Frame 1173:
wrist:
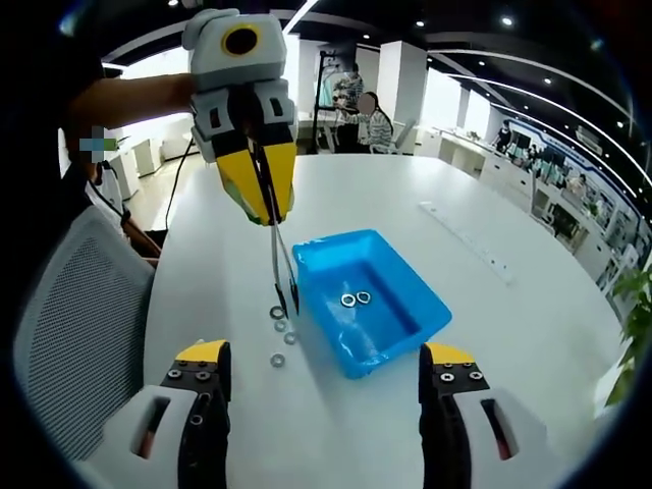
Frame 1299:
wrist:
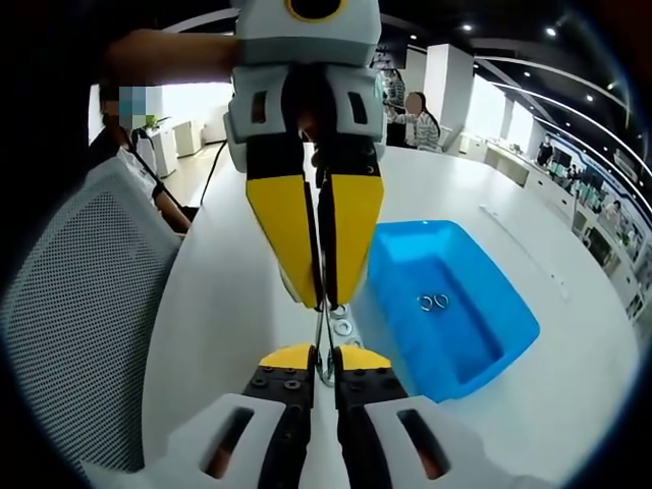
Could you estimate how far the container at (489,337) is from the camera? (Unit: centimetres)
15.7
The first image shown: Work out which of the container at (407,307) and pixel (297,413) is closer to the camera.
pixel (297,413)
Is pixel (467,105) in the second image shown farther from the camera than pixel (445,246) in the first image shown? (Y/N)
Y
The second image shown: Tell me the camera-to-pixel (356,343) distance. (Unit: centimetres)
16.6
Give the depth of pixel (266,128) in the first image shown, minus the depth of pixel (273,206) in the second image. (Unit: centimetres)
5.1
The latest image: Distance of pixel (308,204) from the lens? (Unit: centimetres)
7.3
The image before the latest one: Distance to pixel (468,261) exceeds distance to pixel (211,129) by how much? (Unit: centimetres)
22.9
